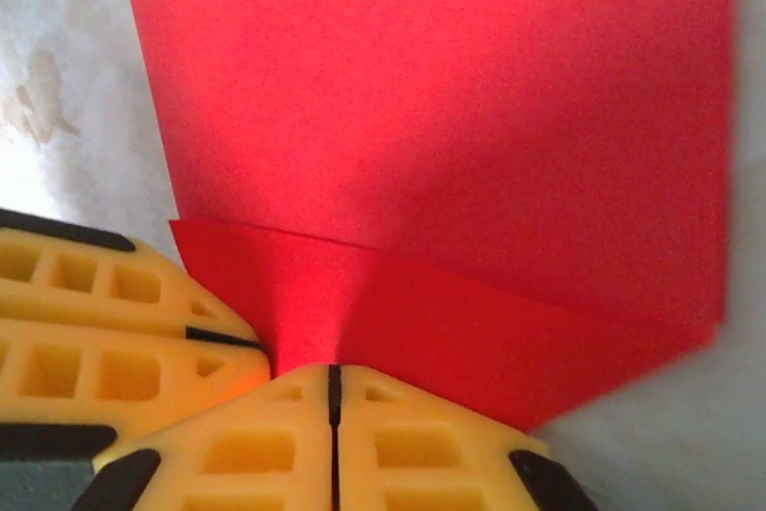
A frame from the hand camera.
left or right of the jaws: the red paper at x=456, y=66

right

